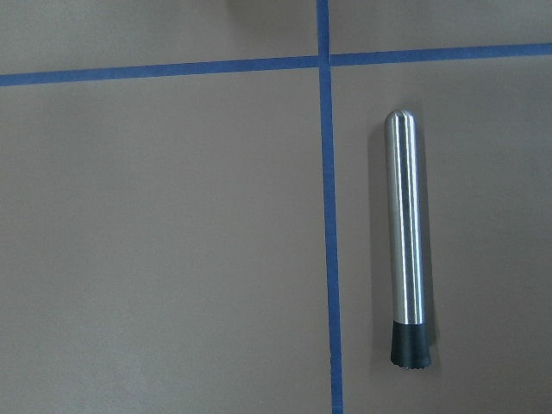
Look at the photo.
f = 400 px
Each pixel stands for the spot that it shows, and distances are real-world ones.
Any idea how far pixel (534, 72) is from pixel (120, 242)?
Close to 38.2 cm.
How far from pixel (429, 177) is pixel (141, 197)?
Straight line: 24.9 cm.
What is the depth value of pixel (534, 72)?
I'd say 33.3 cm.
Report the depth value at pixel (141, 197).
Estimated at 35.2 cm.
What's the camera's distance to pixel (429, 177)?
About 34.0 cm from the camera.
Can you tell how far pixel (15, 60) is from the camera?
Somewhere near 35.1 cm.
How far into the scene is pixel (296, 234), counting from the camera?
About 34.8 cm from the camera.
